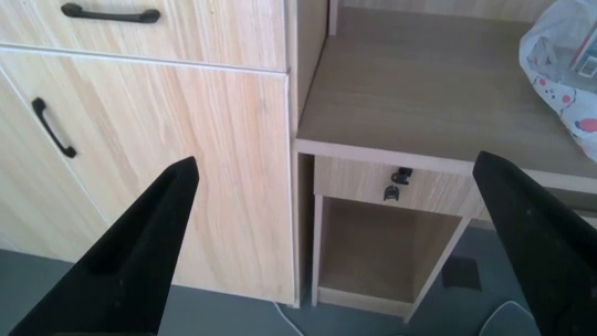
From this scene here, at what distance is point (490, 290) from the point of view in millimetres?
1103

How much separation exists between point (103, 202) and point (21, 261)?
0.65 meters

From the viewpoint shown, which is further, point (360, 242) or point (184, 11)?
point (360, 242)

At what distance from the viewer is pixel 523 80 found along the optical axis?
0.66m

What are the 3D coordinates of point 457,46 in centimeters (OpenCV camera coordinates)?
(32.1, -24.3, 73.5)

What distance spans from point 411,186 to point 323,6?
35.8 cm

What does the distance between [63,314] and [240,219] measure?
2.220 feet

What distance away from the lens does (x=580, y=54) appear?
0.60 meters

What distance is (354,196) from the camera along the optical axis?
25.36 inches

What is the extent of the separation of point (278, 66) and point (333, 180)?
9.21 inches

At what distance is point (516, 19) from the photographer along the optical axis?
2.613ft

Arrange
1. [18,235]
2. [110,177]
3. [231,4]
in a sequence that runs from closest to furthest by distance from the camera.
[231,4] < [110,177] < [18,235]

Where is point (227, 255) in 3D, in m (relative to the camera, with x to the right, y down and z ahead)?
(-0.172, 0.216, 0.865)

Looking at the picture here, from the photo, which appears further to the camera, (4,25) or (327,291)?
(327,291)

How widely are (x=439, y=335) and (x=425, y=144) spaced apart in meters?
0.74

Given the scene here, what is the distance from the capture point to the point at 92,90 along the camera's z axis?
557 mm

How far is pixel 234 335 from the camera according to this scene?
1.02 m

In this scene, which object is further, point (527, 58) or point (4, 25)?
point (527, 58)

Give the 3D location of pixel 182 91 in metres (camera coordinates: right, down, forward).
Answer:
(-0.167, -0.110, 0.529)

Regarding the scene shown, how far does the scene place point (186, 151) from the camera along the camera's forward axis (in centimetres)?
61.8

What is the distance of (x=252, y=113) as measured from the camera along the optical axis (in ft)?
1.76

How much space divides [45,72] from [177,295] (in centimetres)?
76.6

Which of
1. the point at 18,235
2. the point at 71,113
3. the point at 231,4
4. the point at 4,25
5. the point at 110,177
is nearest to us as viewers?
the point at 231,4
